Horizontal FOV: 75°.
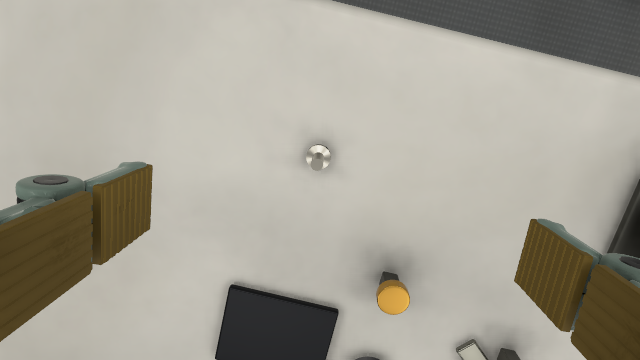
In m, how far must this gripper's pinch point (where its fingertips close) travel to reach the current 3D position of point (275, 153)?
0.259

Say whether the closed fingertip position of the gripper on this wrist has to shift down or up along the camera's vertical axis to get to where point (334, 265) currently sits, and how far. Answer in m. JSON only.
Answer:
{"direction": "down", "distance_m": 0.077}

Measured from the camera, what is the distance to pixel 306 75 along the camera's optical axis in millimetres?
427

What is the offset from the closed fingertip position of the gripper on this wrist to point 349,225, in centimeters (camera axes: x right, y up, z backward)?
(2.5, -3.0, -26.5)

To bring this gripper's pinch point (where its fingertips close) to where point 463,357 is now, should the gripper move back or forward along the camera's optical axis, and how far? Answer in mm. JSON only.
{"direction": "forward", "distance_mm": 290}

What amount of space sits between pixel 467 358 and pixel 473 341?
0.022 metres

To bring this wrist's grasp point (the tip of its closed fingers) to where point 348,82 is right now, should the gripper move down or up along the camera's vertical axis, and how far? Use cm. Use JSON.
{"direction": "up", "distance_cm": 12.0}

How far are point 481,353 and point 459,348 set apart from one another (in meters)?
0.026

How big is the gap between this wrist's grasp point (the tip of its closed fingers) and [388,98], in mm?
260

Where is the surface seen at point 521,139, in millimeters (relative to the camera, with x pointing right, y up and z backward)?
(209, 42, -434)

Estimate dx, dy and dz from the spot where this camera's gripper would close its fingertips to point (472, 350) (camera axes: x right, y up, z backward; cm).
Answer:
(17.0, -17.8, -28.8)

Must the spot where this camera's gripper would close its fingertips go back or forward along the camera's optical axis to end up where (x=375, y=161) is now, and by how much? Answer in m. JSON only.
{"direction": "forward", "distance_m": 0.246}

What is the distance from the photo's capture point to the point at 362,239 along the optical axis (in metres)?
0.467

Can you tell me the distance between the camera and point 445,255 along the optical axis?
46.8 centimetres

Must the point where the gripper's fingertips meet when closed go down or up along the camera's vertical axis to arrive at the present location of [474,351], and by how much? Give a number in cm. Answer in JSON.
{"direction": "down", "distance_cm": 17.9}

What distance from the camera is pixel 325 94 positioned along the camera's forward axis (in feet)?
1.412

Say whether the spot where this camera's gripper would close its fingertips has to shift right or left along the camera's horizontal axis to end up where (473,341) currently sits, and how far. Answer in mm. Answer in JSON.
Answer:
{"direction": "right", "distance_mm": 170}

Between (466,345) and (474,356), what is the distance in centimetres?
1.7

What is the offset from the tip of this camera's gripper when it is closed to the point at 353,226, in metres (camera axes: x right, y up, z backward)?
(0.029, -0.031, -0.265)

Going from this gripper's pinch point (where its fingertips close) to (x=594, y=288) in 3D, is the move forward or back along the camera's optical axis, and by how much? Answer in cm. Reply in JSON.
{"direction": "back", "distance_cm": 5.4}
